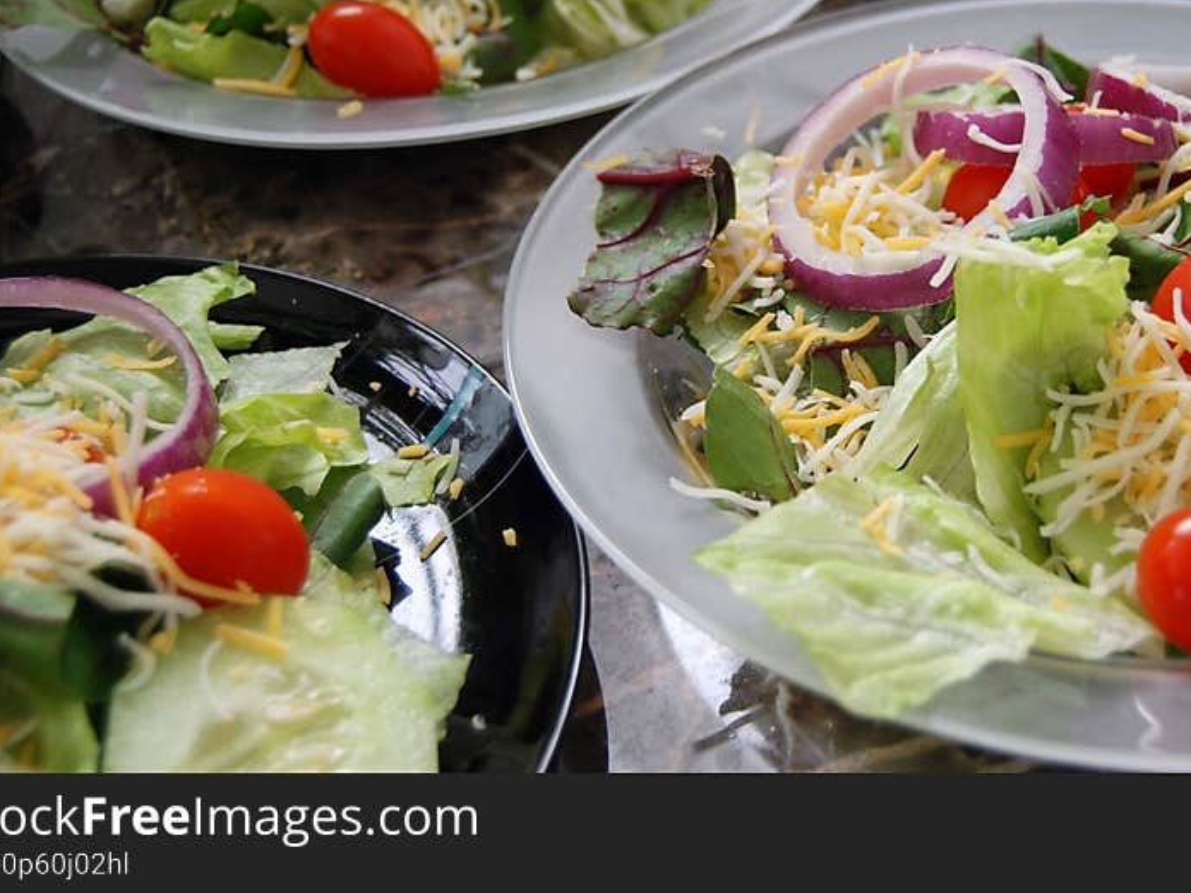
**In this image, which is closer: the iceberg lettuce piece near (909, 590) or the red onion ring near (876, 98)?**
The iceberg lettuce piece

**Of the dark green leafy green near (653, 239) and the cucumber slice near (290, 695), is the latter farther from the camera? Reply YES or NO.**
NO

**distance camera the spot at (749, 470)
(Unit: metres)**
0.366 m

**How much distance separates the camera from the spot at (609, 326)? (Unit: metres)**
0.390 m

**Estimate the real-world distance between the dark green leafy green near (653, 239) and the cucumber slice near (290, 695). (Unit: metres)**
0.110 m

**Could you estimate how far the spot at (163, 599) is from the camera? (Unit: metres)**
0.334 m

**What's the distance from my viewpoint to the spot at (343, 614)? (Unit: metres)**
0.347 m

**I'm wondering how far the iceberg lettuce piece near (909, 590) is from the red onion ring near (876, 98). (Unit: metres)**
0.118 m

